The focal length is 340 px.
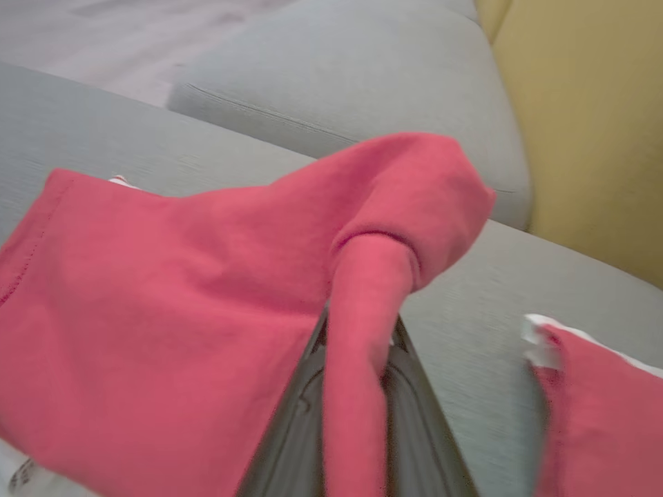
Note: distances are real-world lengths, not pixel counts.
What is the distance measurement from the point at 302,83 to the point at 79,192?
1.296 ft

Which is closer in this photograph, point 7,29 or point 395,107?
point 395,107

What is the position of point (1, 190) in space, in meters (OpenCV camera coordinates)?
(-0.206, -0.036, 0.221)

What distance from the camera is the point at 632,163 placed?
1.201 feet

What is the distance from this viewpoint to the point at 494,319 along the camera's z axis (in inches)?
9.21

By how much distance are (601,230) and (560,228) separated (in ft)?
0.166

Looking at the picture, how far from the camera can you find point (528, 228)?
50.0 centimetres

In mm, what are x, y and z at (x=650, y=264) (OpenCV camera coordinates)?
(406, 19, 398)

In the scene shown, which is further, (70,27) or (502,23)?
(70,27)

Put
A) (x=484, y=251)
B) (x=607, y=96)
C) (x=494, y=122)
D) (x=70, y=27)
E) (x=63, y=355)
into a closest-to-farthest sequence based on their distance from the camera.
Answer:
(x=63, y=355), (x=484, y=251), (x=607, y=96), (x=494, y=122), (x=70, y=27)

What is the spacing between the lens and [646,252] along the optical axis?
38.9cm

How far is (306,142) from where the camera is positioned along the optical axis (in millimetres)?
463

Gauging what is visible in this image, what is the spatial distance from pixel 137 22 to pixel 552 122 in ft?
5.161

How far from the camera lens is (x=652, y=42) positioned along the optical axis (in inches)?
14.72

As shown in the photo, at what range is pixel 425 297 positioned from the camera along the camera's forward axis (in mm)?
233

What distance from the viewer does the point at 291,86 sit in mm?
493

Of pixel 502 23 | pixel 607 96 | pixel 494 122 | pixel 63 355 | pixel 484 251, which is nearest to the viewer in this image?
pixel 63 355

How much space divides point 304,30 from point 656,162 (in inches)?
23.12

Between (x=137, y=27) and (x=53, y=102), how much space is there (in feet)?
4.511

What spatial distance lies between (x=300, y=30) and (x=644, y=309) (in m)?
0.676

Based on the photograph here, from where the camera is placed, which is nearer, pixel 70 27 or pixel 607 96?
pixel 607 96

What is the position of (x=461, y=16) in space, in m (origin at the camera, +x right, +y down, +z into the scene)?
(0.470, -0.836, 1.244)

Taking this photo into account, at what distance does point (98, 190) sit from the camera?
17.5 cm
